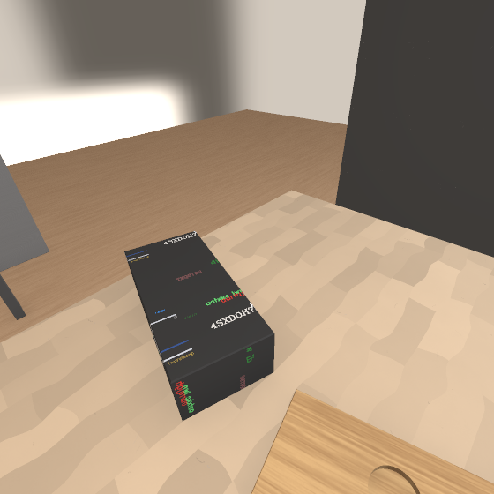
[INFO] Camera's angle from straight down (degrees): 55
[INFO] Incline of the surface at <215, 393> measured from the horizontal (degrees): 90
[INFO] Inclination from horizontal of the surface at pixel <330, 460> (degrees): 0
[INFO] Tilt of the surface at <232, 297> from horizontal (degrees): 0
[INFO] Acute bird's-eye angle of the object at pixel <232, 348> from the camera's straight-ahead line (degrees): 27
